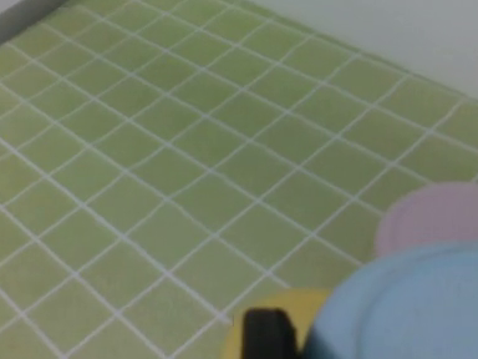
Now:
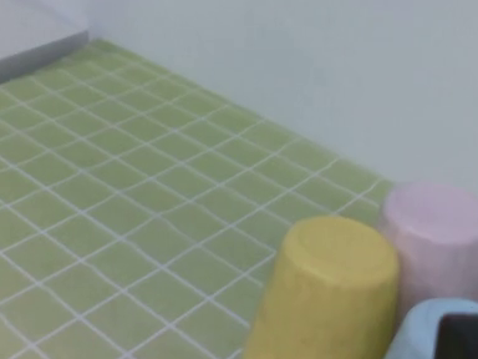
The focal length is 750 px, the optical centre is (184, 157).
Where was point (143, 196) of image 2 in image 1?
[156, 171]
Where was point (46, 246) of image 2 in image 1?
[38, 259]
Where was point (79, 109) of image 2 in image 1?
[94, 57]
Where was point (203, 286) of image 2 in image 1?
[216, 297]
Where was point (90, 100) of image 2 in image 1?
[108, 43]
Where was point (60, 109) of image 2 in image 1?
[73, 61]
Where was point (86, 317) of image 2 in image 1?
[71, 358]
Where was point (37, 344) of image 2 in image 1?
out of view
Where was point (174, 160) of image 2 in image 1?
[198, 112]
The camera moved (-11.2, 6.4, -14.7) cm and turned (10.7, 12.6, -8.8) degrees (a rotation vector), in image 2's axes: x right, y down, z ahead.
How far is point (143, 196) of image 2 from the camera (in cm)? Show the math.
Match in image 1: (156, 171)
Lens distortion: small
Corrected for the turn = (156, 171) rotated by (-10.7, -12.6, 8.8) degrees = (-29, 298)
Disparity in x = -29 - 143 = -172 px
Pixels from centre = -29 - 184 = -213 px
Depth = (focal length · move right - pixels from centre · move ahead) / disparity = (750 · (-11.2) - (-213) · (-14.7)) / (-172) = (-8400 - 3131.1) / (-172) = -11531.1 / (-172) = 67.0 cm
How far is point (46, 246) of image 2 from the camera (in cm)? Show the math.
Match in image 1: (38, 259)
Lens distortion: small
Corrected for the turn = (38, 259) rotated by (-10.7, -12.6, 8.8) degrees = (-182, 380)
Disparity in x = -182 - 46 = -228 px
Pixels from centre = -182 - 184 = -366 px
Depth = (focal length · move right - pixels from centre · move ahead) / disparity = (750 · (-11.2) - (-366) · (-14.7)) / (-228) = (-8400 - 5380.2) / (-228) = -13780.2 / (-228) = 60.4 cm
